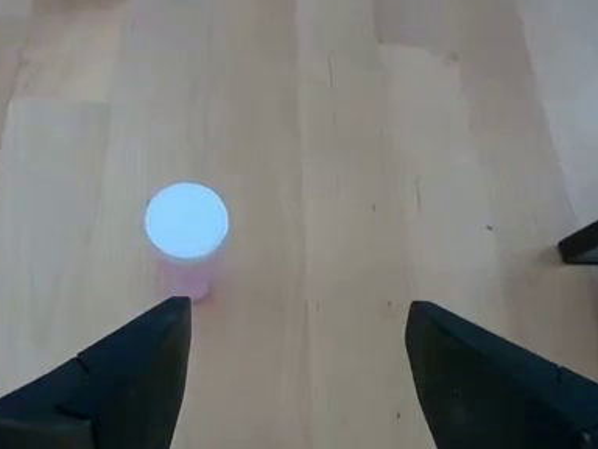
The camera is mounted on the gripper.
The gripper must shift which way to line up with the small pink medicine bottle near (x=186, y=234), left or right? Reply in plain English.
Answer: Horizontally, the small pink medicine bottle near (x=186, y=234) is offset from the gripper to the left.
Given the gripper's current pointing direction, how far ahead of the fingertips is the small pink medicine bottle near (x=186, y=234)? Use centimeters. No need to be exact. Reply in plain English.
Answer: In the gripper's forward direction, the gap from the tips to the small pink medicine bottle near (x=186, y=234) measures 5 centimeters.
